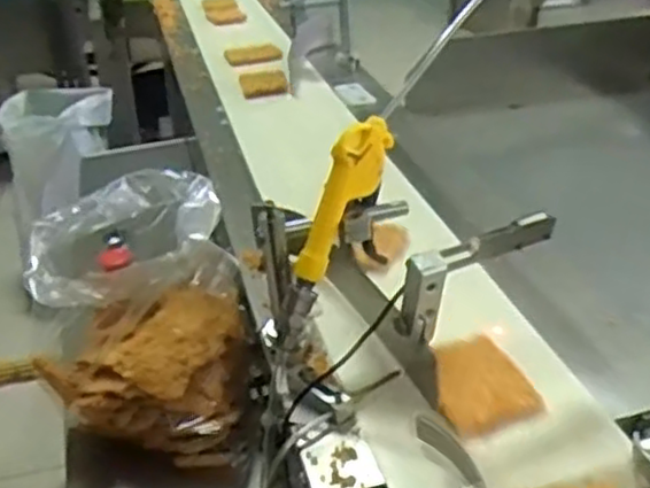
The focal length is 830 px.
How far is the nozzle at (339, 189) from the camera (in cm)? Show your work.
Edge pixels: (372, 116), (317, 282)
Physical size ≈ 13.5 cm
Size in pixels = √((372 - 317)² + (282 - 116)²) = 175 px
Depth = focal length × physical size / size in pixels = 830 × 13.5 / 175 = 64.0 cm
